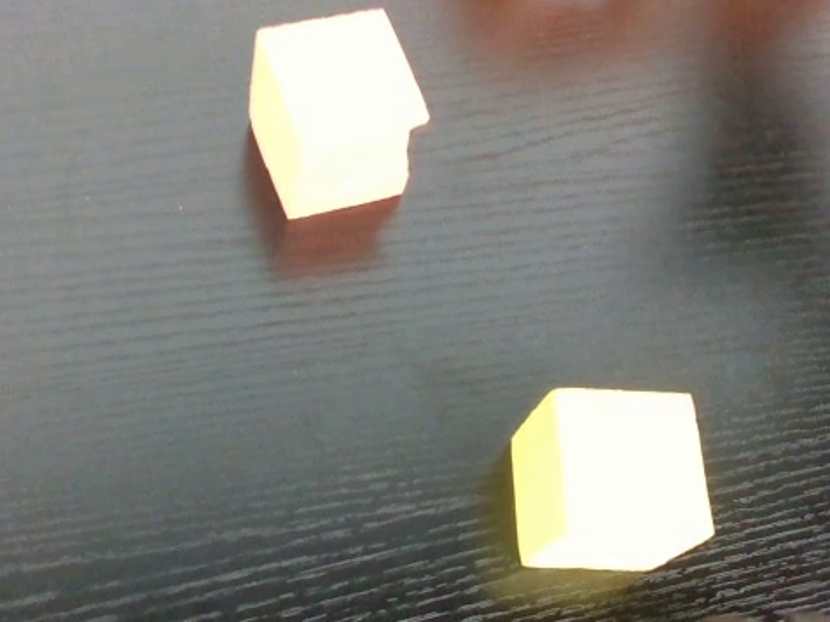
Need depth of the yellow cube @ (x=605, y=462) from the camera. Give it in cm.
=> Approximately 25.5 centimetres.
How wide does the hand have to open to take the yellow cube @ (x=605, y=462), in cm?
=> Just about 4.9 centimetres.
